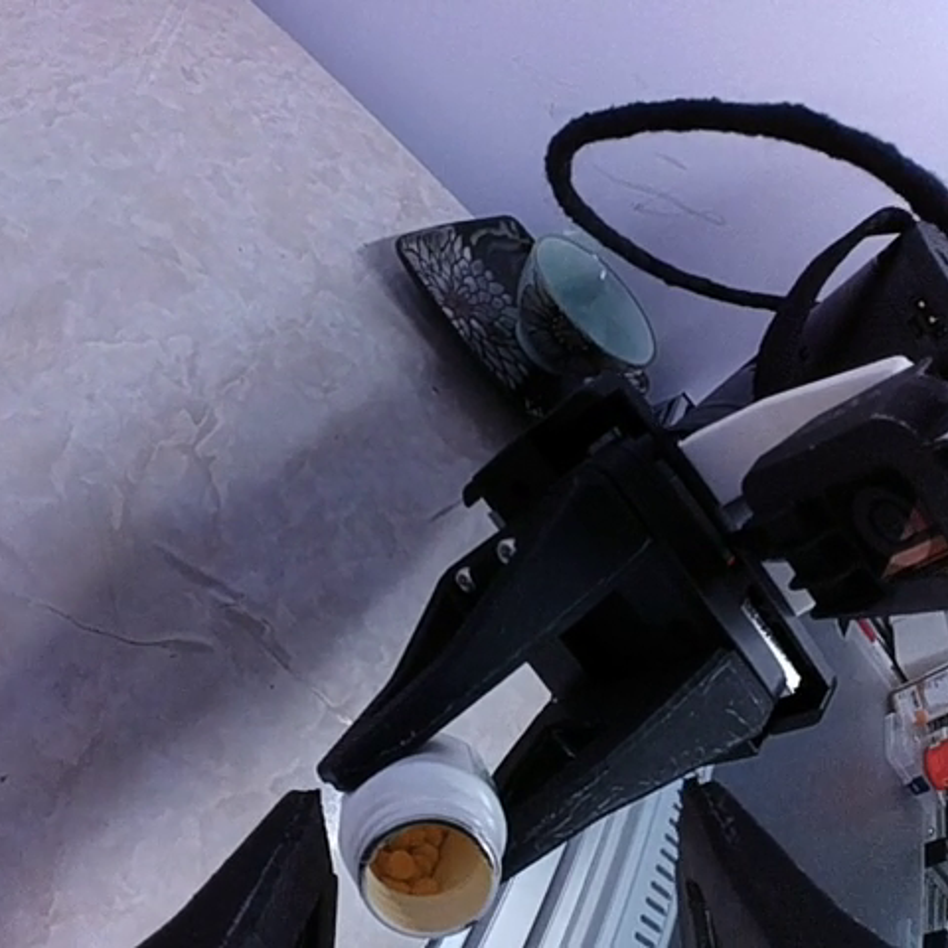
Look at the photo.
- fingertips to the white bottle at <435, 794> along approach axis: 0.3 inches
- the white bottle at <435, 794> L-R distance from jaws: Left 0.4 inches
